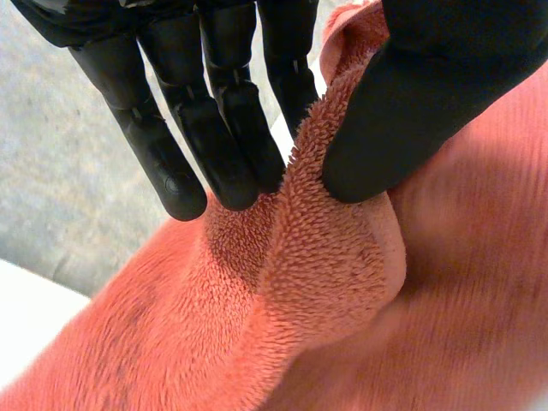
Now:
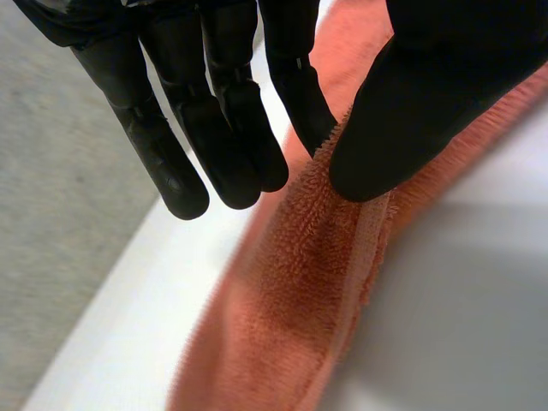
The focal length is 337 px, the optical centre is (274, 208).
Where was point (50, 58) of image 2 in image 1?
out of view
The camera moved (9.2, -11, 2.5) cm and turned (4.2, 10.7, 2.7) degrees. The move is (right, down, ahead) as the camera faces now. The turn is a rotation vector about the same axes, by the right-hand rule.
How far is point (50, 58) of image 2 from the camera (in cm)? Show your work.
Match in image 1: out of view, so can't triangulate
Depth by eye: about 42.3 cm
